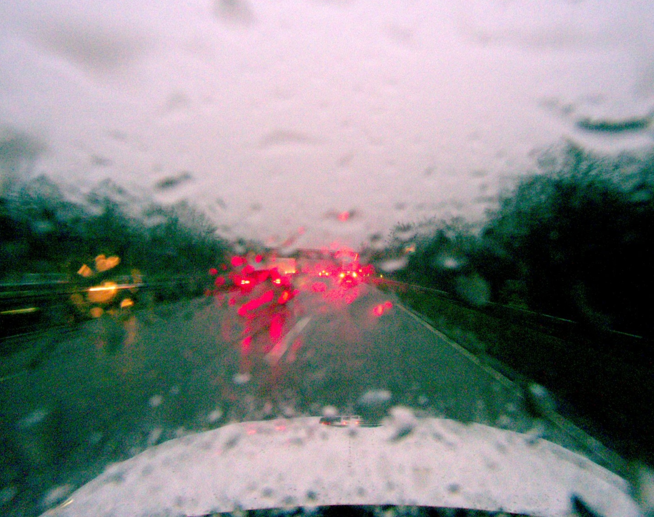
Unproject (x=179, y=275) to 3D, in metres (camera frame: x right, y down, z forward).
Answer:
(-8.50, 0.98, 23.02)

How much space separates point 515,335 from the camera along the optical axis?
7.75 m

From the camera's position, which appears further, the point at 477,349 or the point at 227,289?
the point at 227,289

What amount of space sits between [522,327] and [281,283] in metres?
9.59

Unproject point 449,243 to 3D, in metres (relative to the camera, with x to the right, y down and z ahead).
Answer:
(6.78, -0.81, 21.16)

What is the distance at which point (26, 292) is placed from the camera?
12.5 metres

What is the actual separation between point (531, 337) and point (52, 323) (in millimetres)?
13206

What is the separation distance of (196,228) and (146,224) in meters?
2.60

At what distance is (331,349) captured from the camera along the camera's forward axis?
744 centimetres

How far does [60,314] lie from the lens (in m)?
13.0

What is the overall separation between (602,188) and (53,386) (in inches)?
906

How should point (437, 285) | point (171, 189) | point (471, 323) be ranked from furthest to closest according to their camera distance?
point (171, 189), point (437, 285), point (471, 323)

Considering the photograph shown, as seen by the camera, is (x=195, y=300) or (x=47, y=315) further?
(x=195, y=300)

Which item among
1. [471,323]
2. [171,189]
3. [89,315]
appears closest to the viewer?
[471,323]

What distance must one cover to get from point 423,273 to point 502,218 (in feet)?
18.9

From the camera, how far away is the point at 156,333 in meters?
22.3

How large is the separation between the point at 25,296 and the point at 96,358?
28.2 ft

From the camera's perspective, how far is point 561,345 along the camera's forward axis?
679cm

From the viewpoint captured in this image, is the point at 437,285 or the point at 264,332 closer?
the point at 264,332

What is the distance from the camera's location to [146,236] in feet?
73.6

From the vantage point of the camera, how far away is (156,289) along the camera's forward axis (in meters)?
21.8

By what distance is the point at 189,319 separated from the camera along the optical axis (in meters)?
22.8

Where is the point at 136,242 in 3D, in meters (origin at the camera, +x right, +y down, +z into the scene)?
(-10.56, -0.88, 22.39)
